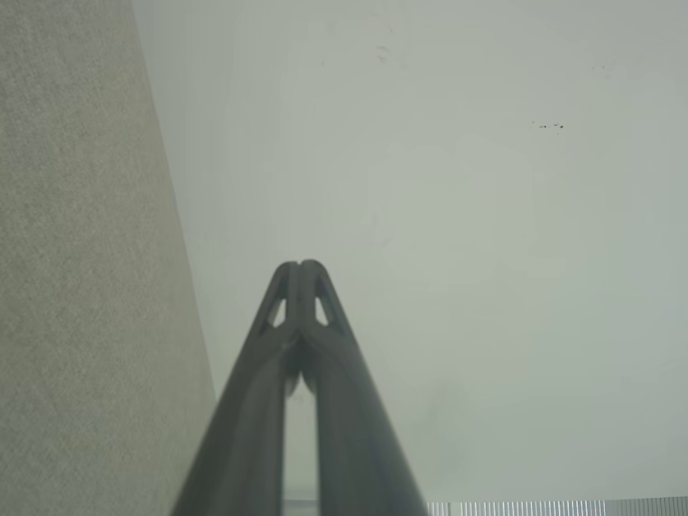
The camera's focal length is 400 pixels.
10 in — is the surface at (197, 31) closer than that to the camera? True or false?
false
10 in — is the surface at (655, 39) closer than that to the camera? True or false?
false
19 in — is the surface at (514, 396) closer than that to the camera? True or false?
false
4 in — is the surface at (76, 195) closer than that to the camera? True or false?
false
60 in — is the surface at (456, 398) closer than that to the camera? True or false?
true
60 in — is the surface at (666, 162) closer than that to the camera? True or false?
true
